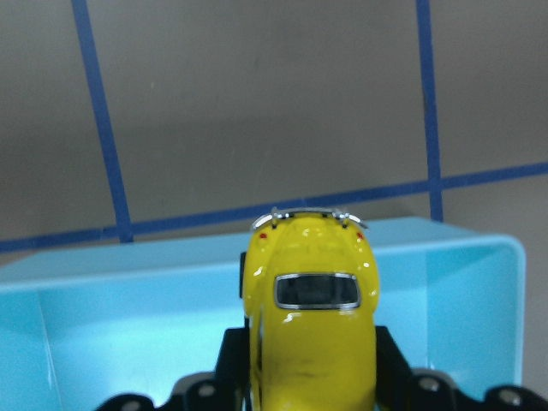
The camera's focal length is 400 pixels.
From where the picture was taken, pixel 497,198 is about 32 cm away.
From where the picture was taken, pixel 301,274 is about 14 cm away.
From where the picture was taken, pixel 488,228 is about 32 cm away.
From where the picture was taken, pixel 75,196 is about 29 cm away.
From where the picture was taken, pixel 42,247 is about 30 cm away.
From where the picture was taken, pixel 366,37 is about 29 cm away.
